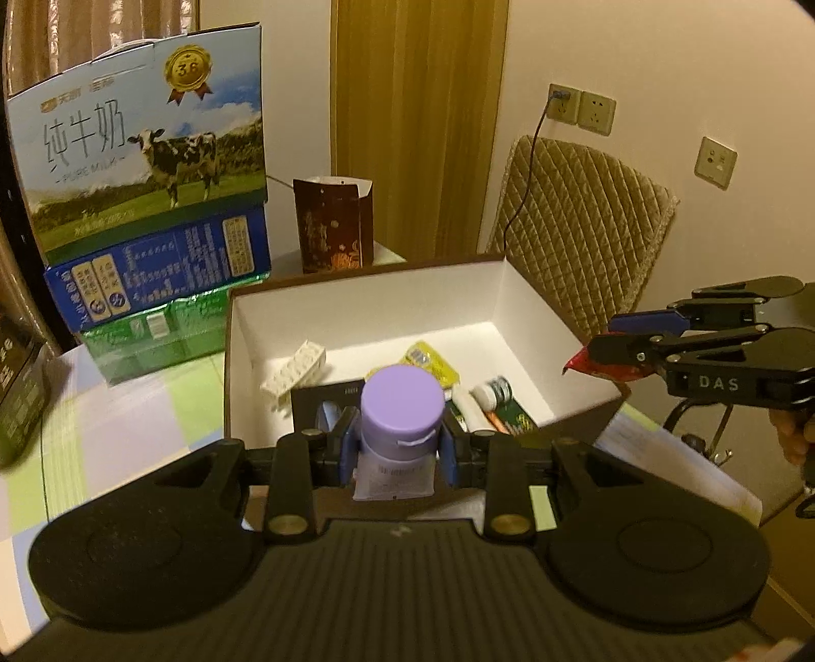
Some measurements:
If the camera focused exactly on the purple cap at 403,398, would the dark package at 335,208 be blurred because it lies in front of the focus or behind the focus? behind the focus
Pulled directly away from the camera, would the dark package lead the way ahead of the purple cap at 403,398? yes
